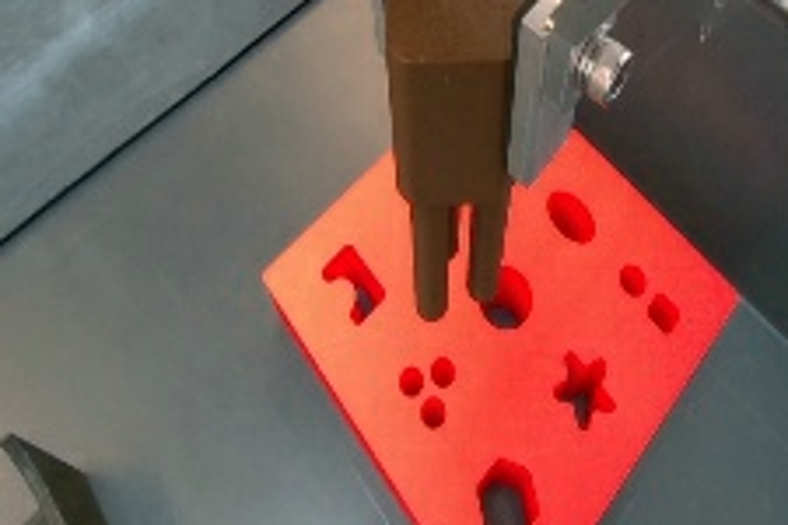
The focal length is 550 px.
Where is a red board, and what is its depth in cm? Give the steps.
Pixel: (611, 309)
Endpoints: (378, 468), (652, 206)
Span in pixels = sqrt((652 - 378)^2 + (468 - 206)^2) = 379 px
Real span ≈ 23.0 cm
Distance from the camera = focal length * real span / span in pixels = 550 * 23.0 / 379 = 33.4 cm
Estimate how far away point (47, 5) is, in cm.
43.5
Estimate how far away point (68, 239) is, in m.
0.43
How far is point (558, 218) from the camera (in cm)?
41.2
